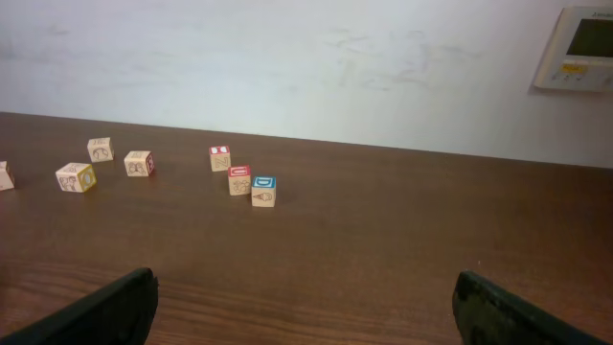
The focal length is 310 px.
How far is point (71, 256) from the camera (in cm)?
32.7
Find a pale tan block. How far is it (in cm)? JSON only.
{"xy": [75, 175], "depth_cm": 41.7}
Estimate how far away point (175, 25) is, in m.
0.55
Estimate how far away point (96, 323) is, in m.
0.07
